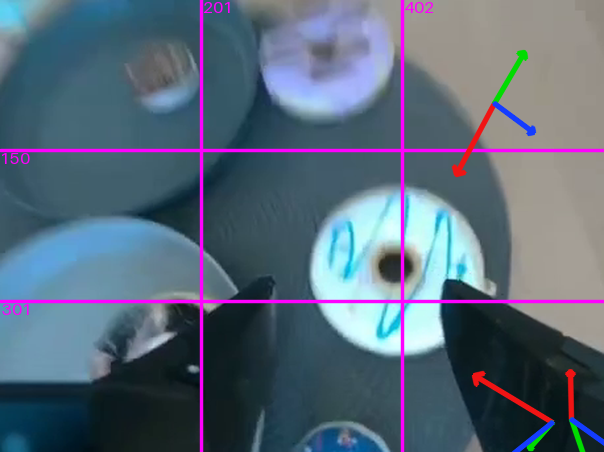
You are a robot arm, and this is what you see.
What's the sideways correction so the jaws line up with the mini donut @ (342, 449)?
Left 2 millimeters.
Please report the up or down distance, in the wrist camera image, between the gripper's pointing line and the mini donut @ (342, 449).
Down 96 millimeters.
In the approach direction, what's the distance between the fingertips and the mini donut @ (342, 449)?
Approx. 46 millimeters.
